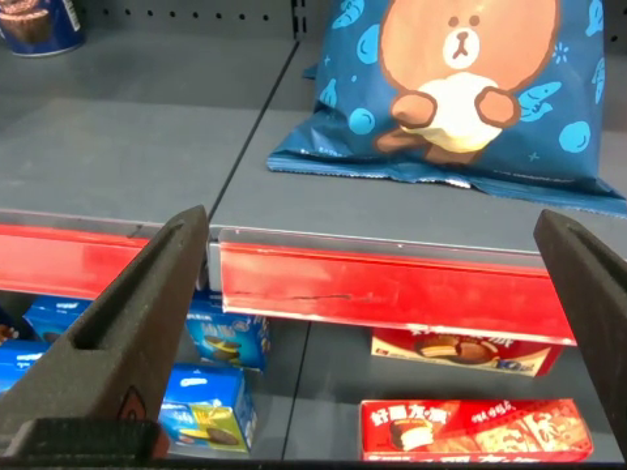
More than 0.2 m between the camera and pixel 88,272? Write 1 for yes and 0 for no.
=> 1
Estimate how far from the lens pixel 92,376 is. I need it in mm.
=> approximately 71 mm
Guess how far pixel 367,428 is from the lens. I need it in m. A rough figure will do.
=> approximately 0.47 m
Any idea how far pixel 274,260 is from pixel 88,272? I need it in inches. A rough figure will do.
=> approximately 4 in
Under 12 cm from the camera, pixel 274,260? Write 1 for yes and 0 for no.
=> 0
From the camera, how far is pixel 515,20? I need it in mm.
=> approximately 218 mm
